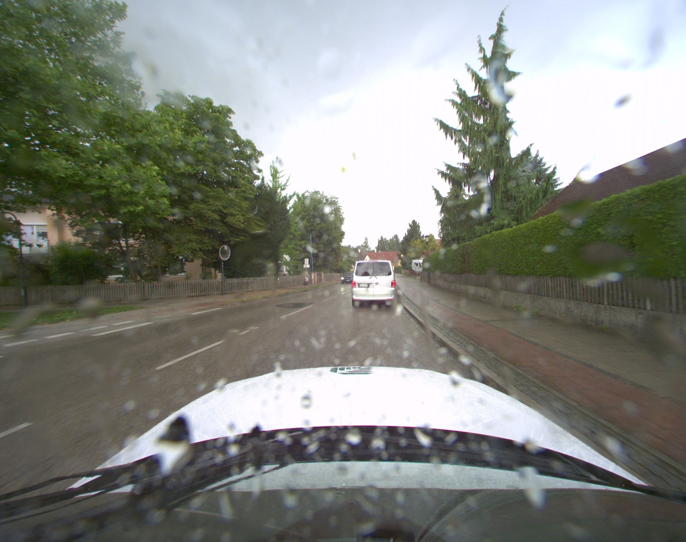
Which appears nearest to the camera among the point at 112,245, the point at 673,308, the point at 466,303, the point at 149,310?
the point at 673,308

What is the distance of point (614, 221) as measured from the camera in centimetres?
488

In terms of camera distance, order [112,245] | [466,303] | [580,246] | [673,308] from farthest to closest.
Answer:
1. [112,245]
2. [466,303]
3. [580,246]
4. [673,308]

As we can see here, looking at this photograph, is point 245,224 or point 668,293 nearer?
point 668,293

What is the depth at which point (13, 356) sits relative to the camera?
4830mm

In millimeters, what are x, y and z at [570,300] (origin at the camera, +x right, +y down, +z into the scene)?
(5201, 707, 5996)

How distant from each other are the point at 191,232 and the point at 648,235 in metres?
16.3

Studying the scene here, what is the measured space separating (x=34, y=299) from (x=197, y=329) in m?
13.8

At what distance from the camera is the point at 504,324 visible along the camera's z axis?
20.0 ft

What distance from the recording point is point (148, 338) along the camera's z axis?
6.06 metres

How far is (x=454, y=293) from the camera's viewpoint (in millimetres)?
13112

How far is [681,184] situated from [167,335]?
10.3 meters

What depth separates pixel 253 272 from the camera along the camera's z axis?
1830 cm

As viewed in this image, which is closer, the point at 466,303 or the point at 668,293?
the point at 668,293

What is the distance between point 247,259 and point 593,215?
17144 mm

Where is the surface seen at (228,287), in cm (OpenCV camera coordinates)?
(-768, 115, 1650)

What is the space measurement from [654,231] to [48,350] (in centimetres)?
1140

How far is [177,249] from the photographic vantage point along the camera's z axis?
12721 mm

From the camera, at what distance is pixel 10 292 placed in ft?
43.5

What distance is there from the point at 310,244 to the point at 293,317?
28231mm

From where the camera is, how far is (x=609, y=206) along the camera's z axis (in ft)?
16.5

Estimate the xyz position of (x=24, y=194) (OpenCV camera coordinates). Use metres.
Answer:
(-15.51, -3.56, 12.30)

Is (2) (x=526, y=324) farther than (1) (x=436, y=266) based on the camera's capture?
No
